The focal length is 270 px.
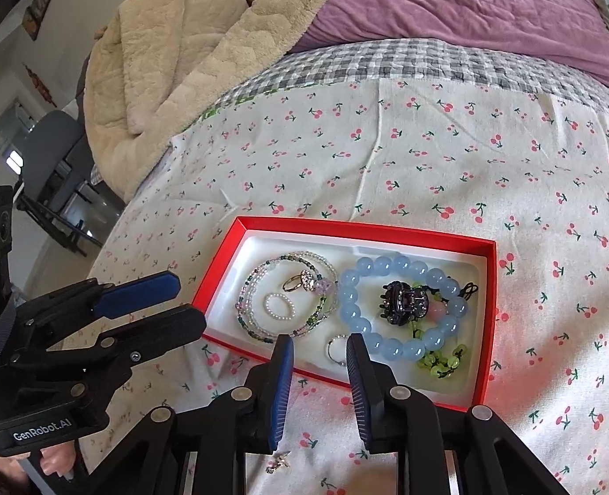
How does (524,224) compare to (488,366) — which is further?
(524,224)

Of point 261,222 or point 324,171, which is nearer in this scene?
point 261,222

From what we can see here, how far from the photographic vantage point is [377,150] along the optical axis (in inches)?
10.42

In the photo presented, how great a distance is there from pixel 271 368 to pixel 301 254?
0.102m

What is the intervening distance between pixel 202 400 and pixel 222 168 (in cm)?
26.6

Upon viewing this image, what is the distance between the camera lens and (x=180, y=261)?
278mm

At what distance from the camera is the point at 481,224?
0.174 m

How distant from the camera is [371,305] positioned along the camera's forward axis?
0.494ft

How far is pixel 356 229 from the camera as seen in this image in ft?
0.536

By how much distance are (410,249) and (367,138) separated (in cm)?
17.8

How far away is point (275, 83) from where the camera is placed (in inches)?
14.90

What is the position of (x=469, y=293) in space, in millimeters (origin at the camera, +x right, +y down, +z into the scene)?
(89, 23, 125)

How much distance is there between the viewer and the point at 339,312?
6.07 inches

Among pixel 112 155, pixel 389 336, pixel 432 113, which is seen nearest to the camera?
pixel 389 336

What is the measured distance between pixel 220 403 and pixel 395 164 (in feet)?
0.788

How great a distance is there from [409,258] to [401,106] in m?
0.204

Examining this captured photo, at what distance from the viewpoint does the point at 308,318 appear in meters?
0.159

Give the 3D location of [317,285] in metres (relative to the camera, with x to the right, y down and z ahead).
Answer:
(0.008, 0.024, 0.169)

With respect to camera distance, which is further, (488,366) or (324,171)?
(324,171)

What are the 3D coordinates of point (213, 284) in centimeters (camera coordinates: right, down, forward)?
(-6.5, 2.6, 18.5)

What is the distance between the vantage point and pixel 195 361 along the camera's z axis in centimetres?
19.9

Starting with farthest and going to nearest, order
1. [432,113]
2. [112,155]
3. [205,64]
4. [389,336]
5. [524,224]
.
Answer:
[112,155] → [205,64] → [432,113] → [524,224] → [389,336]

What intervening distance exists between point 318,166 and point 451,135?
0.480 feet
